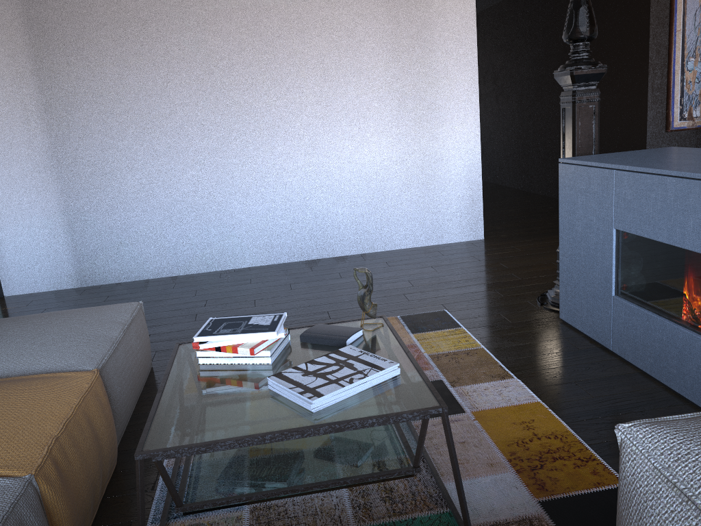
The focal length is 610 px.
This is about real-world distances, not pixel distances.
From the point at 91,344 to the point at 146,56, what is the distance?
2938mm

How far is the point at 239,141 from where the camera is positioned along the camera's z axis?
4.79 metres

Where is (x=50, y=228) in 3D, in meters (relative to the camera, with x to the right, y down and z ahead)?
(-2.33, -0.30, 4.72)

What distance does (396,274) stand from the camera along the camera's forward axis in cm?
437

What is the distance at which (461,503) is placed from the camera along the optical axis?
5.08 feet

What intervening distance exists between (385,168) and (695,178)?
10.2 feet

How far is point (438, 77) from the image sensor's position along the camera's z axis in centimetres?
490

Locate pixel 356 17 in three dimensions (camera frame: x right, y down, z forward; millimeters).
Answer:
(45, -1934, 4708)

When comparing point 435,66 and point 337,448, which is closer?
point 337,448

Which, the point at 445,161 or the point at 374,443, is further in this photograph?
the point at 445,161

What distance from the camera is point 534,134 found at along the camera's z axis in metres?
7.41

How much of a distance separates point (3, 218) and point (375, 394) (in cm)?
414

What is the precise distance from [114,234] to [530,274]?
10.4 ft

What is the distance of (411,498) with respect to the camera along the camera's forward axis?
1811 mm

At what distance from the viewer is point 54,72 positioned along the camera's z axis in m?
4.48

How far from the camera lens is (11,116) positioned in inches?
177

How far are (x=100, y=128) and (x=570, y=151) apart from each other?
3397 millimetres

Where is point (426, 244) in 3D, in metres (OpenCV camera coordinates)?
(0.65, -0.20, 5.21)

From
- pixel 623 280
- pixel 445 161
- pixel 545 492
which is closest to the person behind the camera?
pixel 545 492

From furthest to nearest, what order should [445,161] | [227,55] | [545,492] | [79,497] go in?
[445,161], [227,55], [545,492], [79,497]

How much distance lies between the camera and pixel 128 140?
4.66 m

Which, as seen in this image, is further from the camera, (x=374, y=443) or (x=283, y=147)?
(x=283, y=147)

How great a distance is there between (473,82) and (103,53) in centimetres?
287
